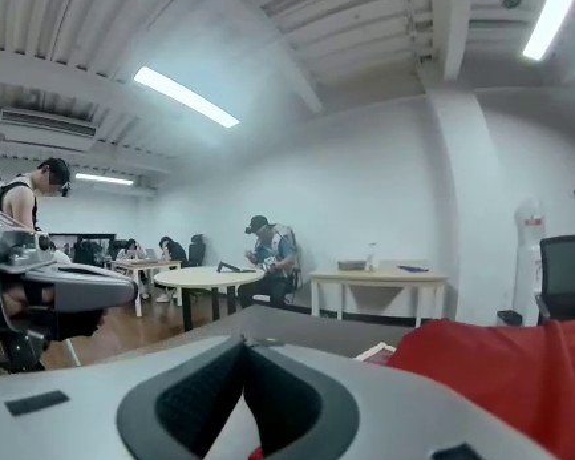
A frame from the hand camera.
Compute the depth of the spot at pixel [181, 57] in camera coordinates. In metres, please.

1.52 m

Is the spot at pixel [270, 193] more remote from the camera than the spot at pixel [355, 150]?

Yes

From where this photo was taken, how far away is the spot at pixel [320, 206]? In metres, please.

2.65 m

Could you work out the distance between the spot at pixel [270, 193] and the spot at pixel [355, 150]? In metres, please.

1.29 m

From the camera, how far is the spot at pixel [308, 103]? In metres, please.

2.34 m

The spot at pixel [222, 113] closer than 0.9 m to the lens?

No

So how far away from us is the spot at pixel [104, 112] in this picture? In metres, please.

1.85 m

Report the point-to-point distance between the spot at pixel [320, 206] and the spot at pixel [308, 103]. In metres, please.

1.33 m

